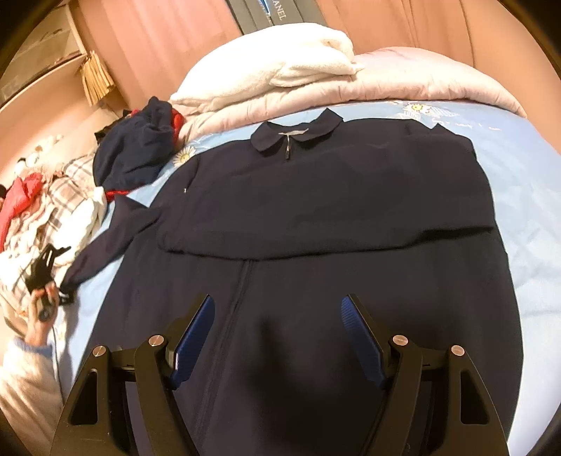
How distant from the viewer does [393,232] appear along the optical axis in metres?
0.163

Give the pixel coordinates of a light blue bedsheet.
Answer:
(518, 182)

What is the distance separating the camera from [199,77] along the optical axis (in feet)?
1.455

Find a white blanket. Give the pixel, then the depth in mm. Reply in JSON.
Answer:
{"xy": [280, 66], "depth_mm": 381}

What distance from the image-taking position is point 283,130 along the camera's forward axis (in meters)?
0.369

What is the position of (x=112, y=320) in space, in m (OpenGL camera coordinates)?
(-0.235, -0.115, -0.216)

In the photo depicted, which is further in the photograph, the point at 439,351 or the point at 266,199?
the point at 266,199

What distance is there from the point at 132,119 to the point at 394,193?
0.635m

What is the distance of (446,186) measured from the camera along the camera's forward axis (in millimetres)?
163

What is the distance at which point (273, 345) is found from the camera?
143mm

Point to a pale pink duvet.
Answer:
(420,77)

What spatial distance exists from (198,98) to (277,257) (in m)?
0.546

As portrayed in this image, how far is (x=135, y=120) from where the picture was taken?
0.418m

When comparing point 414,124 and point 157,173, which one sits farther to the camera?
point 157,173

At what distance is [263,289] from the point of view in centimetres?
17.7

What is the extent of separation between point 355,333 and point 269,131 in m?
0.374

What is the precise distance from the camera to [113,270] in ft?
0.997

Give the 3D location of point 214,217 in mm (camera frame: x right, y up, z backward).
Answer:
(-84, 26, -265)

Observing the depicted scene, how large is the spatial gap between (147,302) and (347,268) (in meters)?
0.224

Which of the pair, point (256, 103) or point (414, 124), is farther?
point (256, 103)
